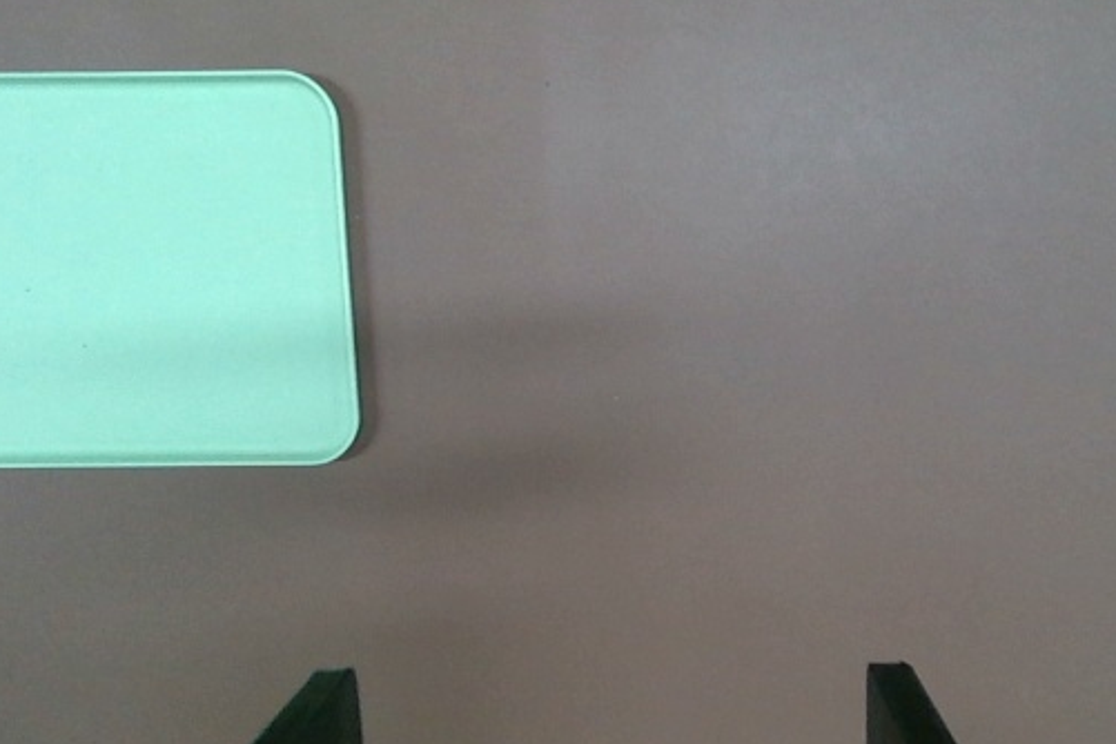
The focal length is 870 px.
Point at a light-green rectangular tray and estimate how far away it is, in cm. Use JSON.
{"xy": [154, 310], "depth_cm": 58.9}
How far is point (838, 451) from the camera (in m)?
0.611
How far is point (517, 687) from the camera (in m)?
0.642
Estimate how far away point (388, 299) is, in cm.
59.3
